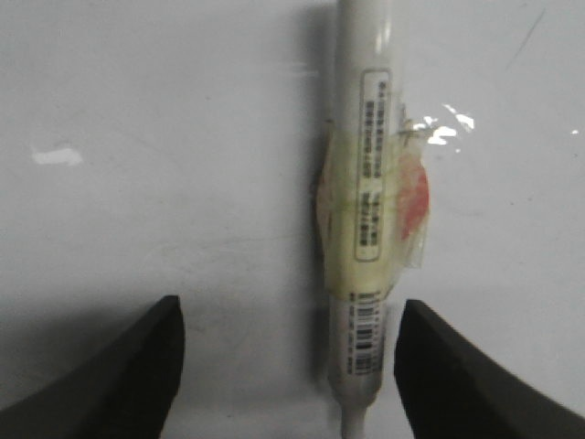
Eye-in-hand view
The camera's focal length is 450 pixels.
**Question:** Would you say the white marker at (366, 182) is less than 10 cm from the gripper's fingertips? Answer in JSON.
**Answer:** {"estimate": true}

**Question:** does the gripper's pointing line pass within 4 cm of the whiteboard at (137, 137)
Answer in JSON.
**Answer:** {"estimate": false}

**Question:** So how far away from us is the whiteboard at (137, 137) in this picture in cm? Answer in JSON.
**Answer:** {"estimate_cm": 12.1}

